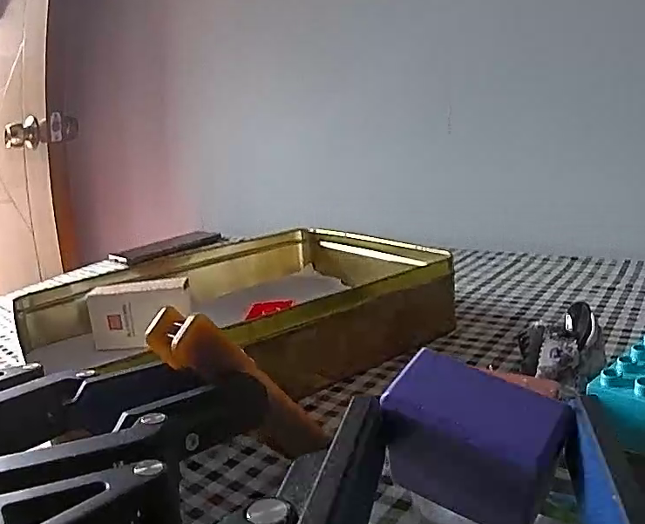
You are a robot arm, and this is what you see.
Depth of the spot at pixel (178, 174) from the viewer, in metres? 0.876 metres.
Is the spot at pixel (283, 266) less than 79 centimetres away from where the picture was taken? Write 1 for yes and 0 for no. 1
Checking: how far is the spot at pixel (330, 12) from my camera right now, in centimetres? 64.3 centimetres.
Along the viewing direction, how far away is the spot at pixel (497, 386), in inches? 4.2 inches.
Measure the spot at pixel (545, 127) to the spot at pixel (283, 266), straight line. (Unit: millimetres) 306 millimetres.
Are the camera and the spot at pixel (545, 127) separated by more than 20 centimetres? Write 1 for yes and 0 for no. 1
